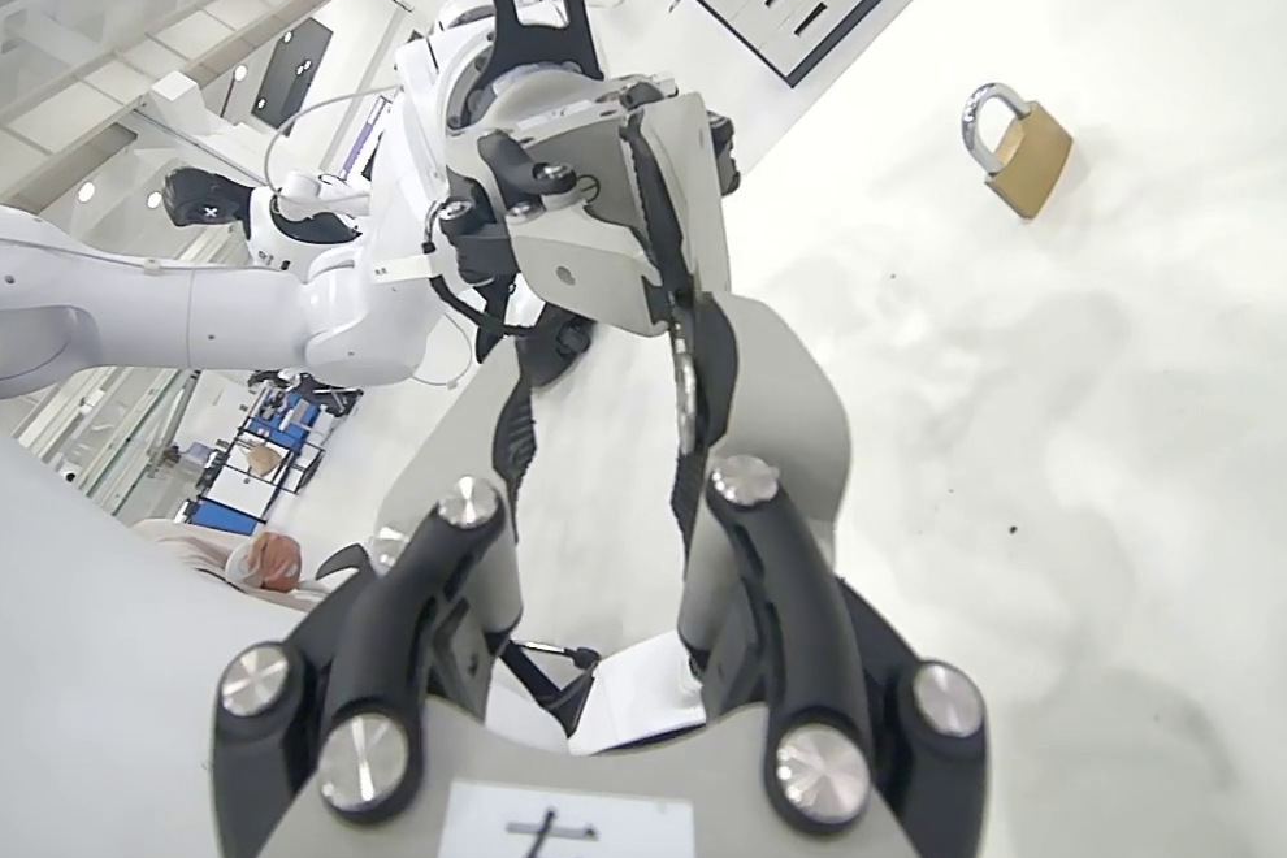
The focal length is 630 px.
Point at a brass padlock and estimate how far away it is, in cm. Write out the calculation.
Position in the image: (1017, 151)
Edge pixels: (986, 172), (1047, 111)
Span in the image = √((1047 - 986)² + (172 - 111)²) = 86 px
Actual span ≈ 4.2 cm
Distance from the camera = focal length × actual span / span in the image = 630 × 4.2 / 86 = 30.8 cm
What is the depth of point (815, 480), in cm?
9.4
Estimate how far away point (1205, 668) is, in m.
0.171
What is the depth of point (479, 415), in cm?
10.8
